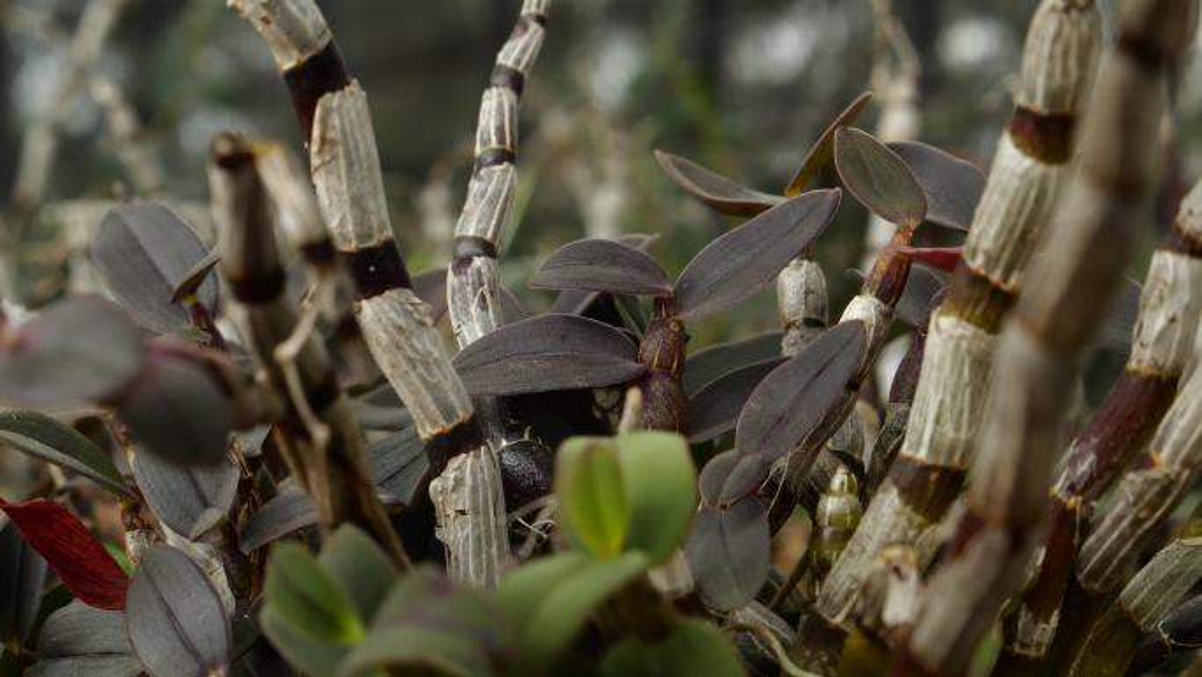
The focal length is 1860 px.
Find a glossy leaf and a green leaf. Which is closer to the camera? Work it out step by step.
Glossy leaf: pixel (547, 357), depth ≈ 52.6 cm
Green leaf: pixel (658, 491), depth ≈ 39.6 cm
Compare the depths: 39.6 < 52.6
Closer to the camera: green leaf
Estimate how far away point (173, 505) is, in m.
0.516
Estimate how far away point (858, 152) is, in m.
0.535
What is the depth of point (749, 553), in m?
0.458
